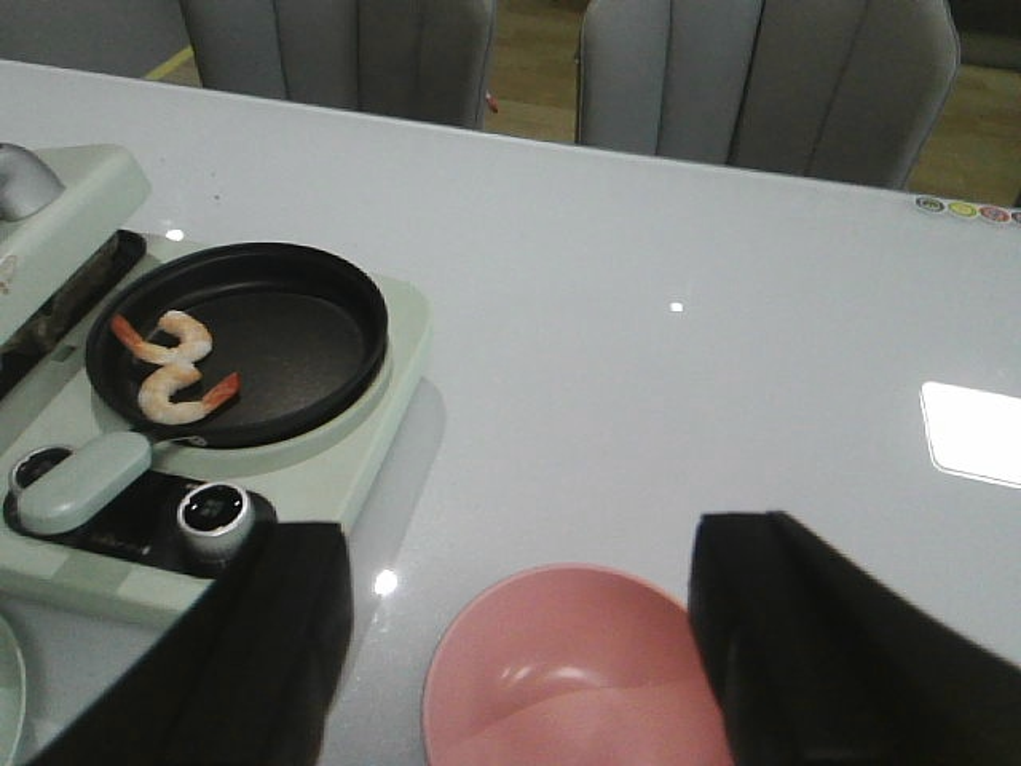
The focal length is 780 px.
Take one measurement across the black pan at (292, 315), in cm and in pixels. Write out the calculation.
True size ≈ 16.2 cm
Edge pixels: (88, 345), (385, 345)
Size in the image = 385 - 88 = 297 px
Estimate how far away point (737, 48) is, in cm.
111.8
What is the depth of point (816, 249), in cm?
67.2
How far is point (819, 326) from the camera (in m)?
0.597
